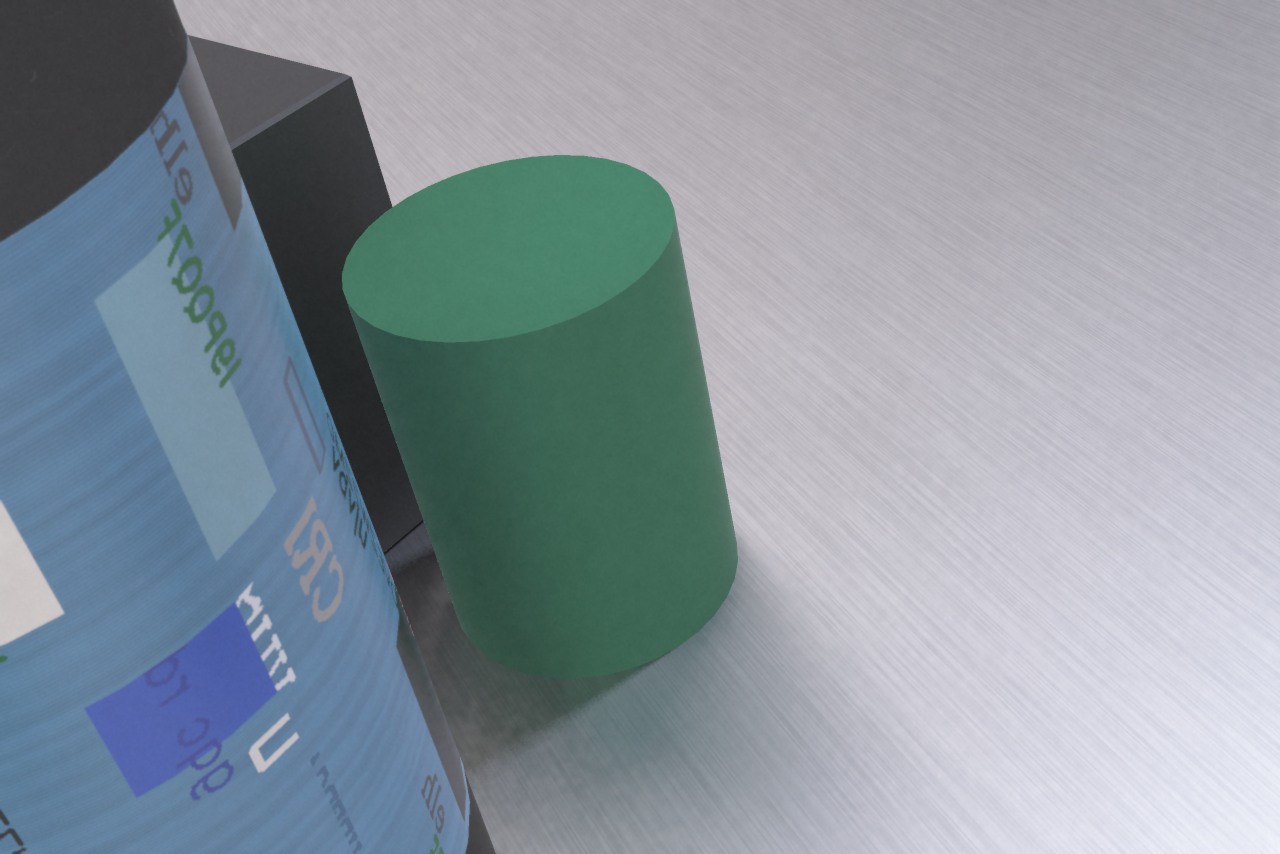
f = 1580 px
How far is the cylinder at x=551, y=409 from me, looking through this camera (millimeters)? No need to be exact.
247mm
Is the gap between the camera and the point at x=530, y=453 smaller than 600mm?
yes
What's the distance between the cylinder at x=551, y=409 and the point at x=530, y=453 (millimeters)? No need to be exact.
9mm
